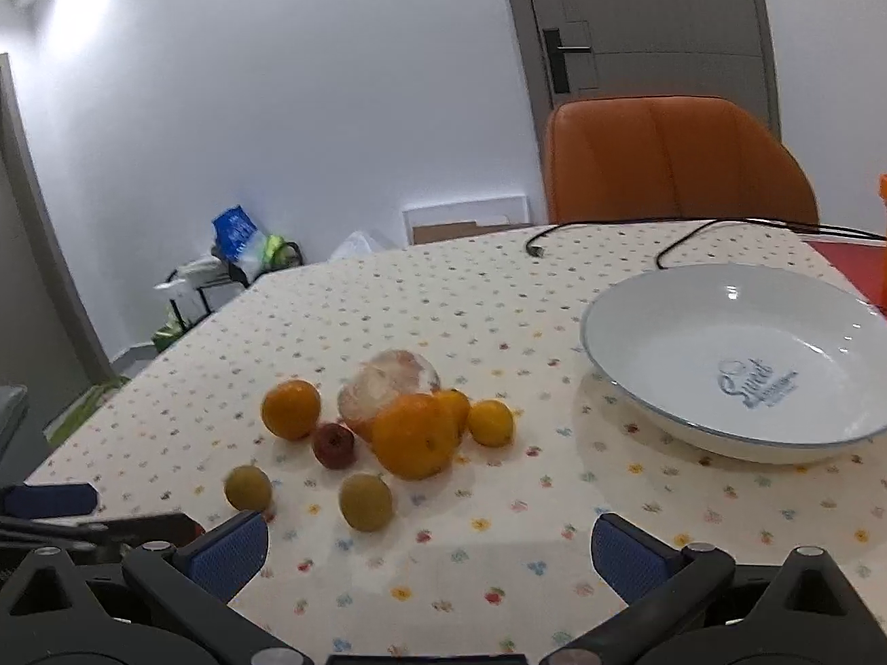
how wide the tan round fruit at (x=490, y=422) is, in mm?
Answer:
24 millimeters
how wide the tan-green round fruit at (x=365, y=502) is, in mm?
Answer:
25 millimeters
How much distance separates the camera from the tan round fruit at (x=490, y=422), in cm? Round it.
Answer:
26 centimeters
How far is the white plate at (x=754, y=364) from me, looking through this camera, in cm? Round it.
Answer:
27 centimeters
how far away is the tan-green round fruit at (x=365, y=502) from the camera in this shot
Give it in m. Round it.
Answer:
0.23 meters
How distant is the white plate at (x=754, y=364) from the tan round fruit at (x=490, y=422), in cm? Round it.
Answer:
17 centimeters
